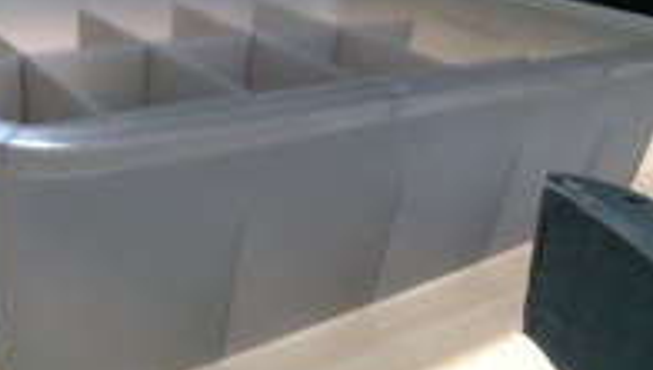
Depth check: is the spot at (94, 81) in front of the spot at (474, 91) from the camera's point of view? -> nope
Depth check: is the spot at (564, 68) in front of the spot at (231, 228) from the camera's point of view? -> nope
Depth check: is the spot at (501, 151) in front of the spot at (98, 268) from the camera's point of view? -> nope
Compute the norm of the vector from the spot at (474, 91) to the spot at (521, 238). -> 100 mm
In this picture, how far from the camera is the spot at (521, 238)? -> 292 mm
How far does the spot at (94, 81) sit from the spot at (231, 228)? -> 153 mm
